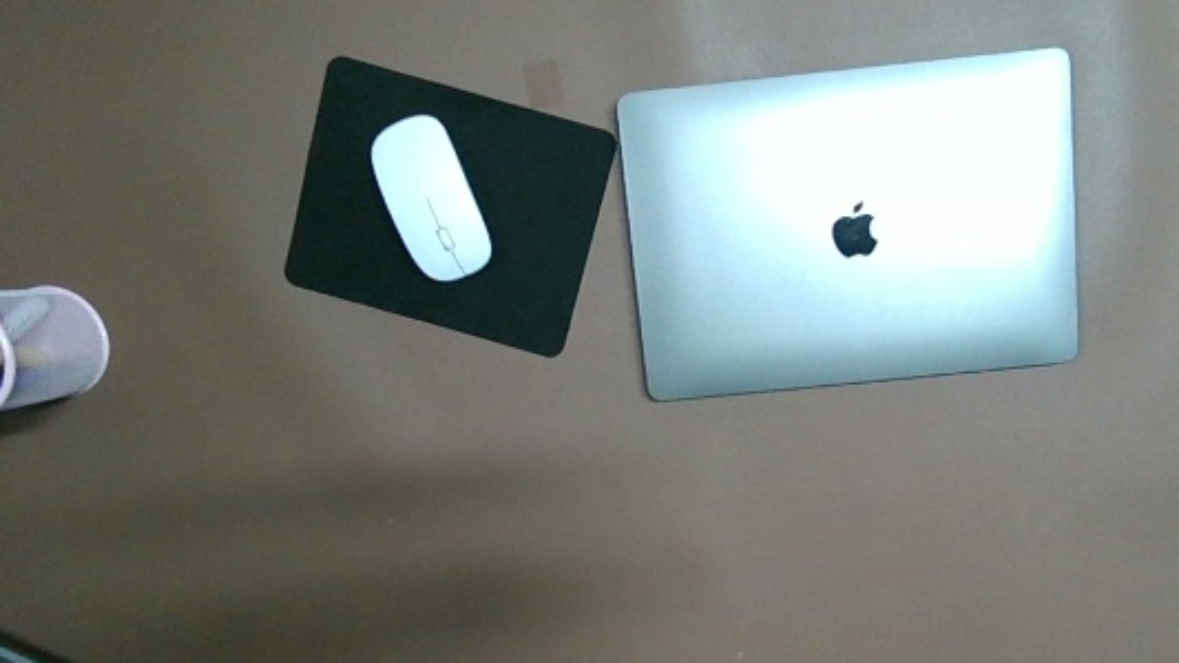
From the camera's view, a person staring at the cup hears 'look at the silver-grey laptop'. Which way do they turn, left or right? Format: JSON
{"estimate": "right"}

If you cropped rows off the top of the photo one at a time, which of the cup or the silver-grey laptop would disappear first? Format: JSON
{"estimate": "the silver-grey laptop"}

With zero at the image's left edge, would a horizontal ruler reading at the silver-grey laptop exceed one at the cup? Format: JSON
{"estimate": "yes"}

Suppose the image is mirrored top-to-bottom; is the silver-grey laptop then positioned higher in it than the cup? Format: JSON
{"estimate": "no"}

